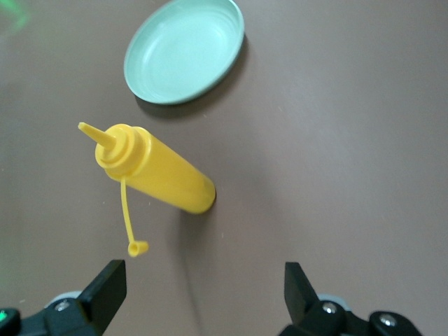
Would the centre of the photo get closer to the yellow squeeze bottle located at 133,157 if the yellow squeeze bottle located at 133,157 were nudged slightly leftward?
no
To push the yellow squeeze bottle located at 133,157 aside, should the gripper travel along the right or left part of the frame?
left
